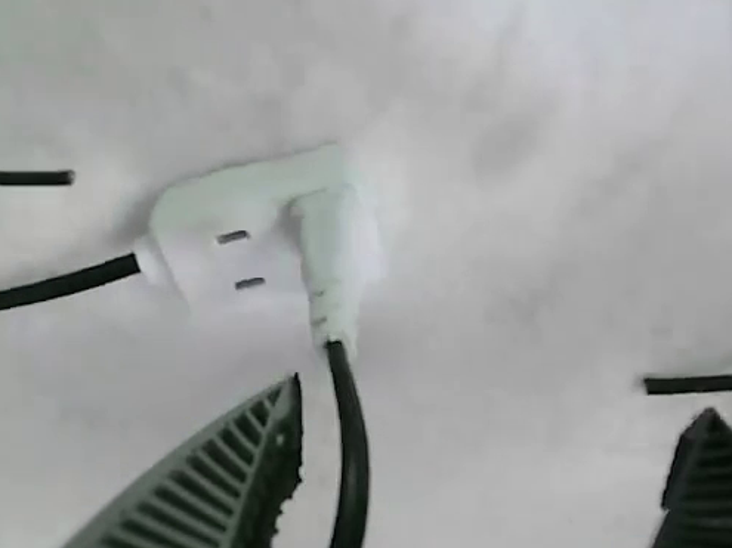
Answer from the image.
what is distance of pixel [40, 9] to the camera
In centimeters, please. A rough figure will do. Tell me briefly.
Somewhere near 13 cm.
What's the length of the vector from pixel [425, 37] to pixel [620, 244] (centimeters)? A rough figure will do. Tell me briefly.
Roughly 6 cm in a straight line.
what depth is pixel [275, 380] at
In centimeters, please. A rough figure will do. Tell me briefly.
About 17 cm.
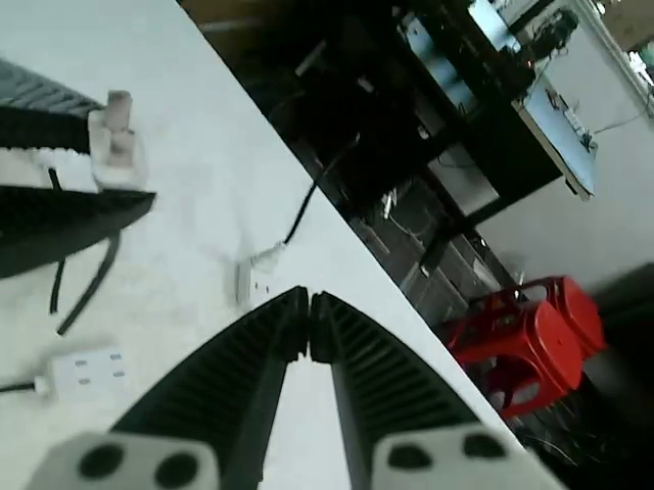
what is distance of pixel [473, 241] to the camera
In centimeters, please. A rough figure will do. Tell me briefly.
Somewhere near 214 cm.
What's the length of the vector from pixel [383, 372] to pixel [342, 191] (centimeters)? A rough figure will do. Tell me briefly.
Roughly 157 cm in a straight line.
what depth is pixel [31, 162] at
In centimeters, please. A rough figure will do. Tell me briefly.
About 37 cm.
